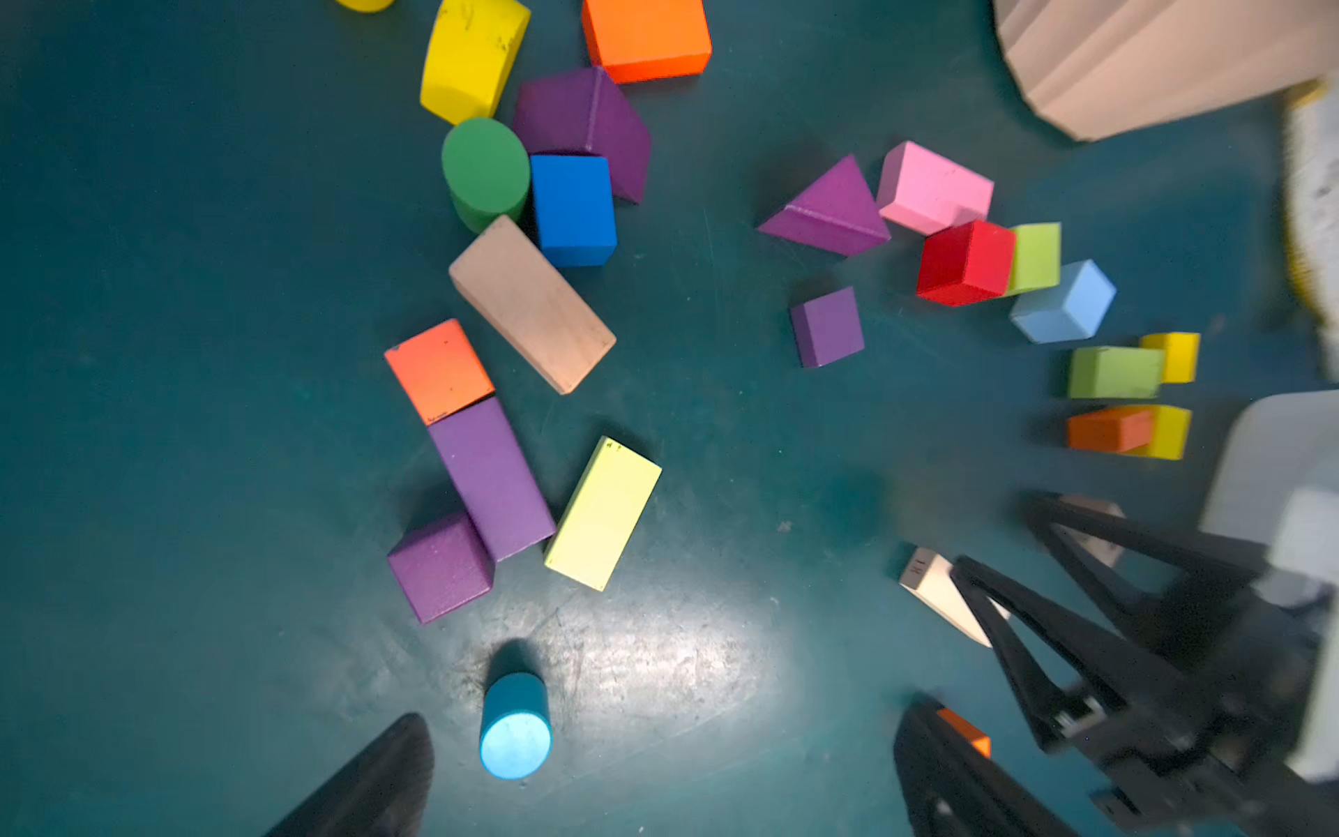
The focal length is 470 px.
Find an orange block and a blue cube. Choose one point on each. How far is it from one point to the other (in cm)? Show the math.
Orange block: pixel (439, 370), depth ~ 18.5 cm
Blue cube: pixel (569, 181), depth ~ 17.6 cm
Gap across the image ~ 8.4 cm
Depth gap = 18.5 - 17.6 = 0.9 cm
Total distance = sqrt(gap across the image**2 + depth gap**2) = sqrt(8.4**2 + 0.9**2) = 8.4 cm
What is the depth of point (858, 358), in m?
0.26
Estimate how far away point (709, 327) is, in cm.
22.9
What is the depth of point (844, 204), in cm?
21.0
